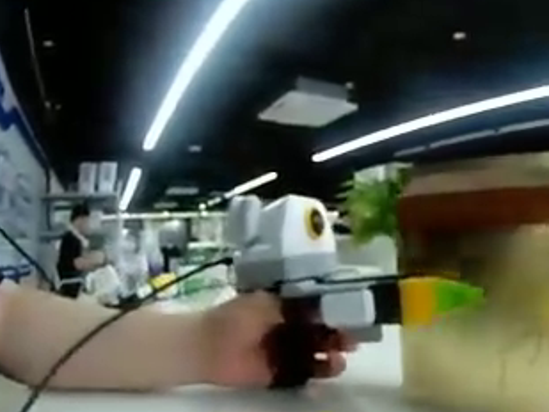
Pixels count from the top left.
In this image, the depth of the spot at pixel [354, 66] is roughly 146.1 in.
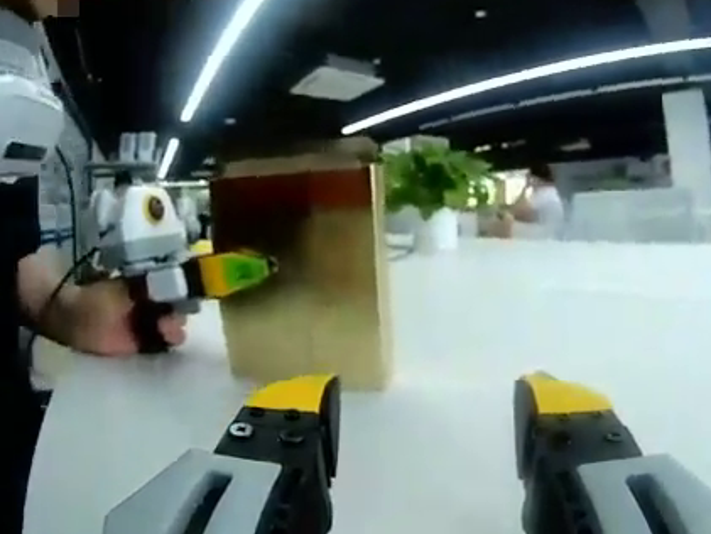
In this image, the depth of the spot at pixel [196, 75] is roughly 147.1 in.
